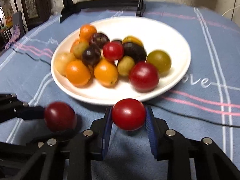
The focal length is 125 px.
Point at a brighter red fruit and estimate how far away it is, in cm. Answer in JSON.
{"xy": [129, 114], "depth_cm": 10.5}
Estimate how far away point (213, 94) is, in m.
0.160
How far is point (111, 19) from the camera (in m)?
0.298
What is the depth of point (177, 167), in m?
0.048
